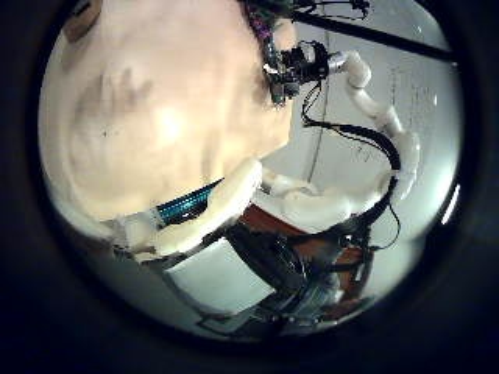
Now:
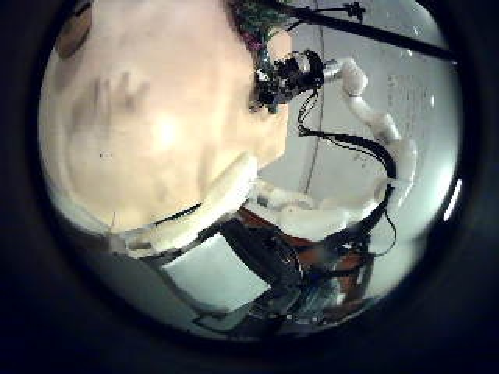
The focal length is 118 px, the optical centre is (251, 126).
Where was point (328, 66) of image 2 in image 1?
[333, 57]
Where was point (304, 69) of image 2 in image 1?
[309, 59]
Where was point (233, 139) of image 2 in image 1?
[237, 128]
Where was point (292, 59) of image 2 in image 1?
[298, 49]
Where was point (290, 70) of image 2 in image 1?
[296, 60]
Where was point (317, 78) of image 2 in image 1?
[322, 69]
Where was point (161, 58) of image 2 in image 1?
[165, 46]
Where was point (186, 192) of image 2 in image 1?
[188, 180]
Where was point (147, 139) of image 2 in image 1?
[151, 127]
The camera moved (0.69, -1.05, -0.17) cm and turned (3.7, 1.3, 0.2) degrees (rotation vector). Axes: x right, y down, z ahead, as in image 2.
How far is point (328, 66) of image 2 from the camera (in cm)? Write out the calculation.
Match in image 1: (333, 57)
Lens distortion: too large to triangulate
Depth by eye ~ 33.0 cm
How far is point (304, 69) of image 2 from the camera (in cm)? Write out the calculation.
Match in image 1: (309, 59)
Lens distortion: too large to triangulate
Depth by eye ~ 33.0 cm
